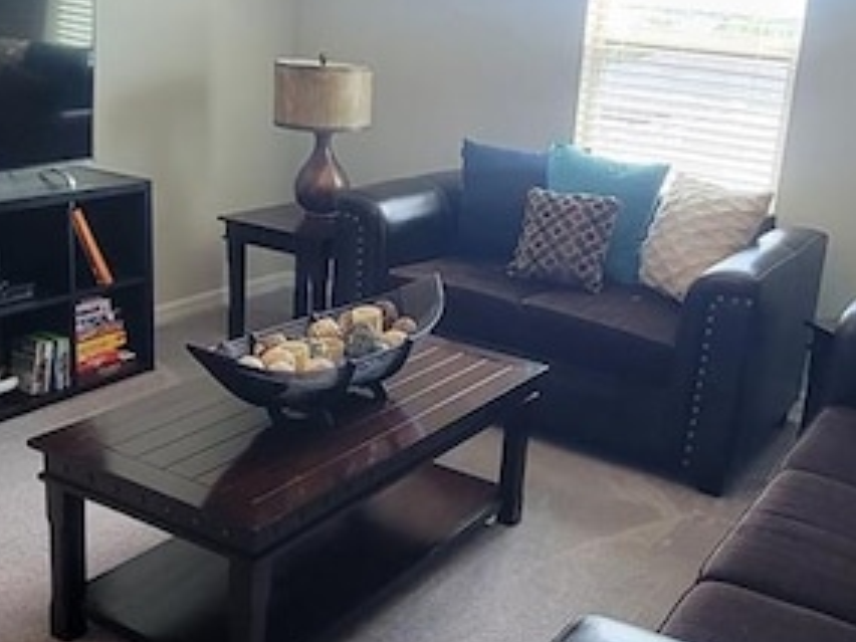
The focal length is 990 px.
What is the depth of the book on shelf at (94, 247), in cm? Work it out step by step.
Endpoints: (72, 205), (109, 290)
Real size ~ 34.3 cm
Apparent size = sqrt((109 - 72)**2 + (290 - 205)**2) = 93 px
Distance = focal length * real size / apparent size = 990 * 34.3 / 93 = 365.1 cm
